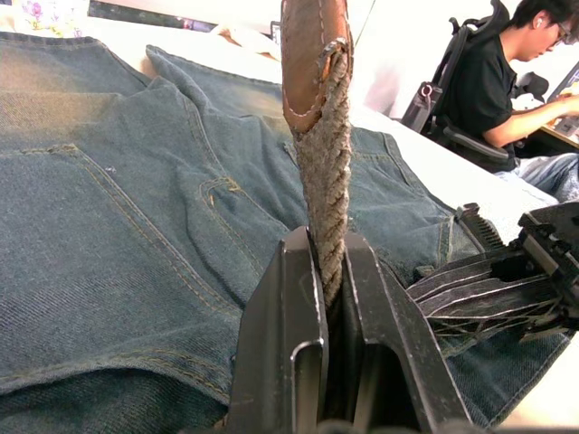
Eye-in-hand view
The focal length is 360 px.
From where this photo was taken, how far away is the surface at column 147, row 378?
Around 13.3 cm.
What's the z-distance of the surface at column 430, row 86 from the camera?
Around 98.3 cm.
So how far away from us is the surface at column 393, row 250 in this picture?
Around 26.7 cm.
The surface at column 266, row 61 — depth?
Around 66.0 cm.
